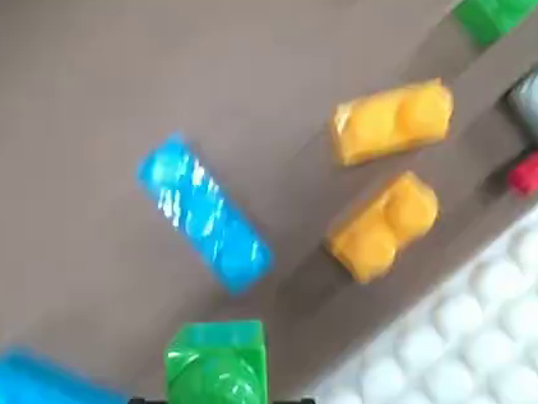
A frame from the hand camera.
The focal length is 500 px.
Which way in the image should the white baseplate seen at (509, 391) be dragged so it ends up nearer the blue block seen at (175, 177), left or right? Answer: left
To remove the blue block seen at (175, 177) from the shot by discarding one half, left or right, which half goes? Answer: left
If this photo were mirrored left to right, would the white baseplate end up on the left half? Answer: yes
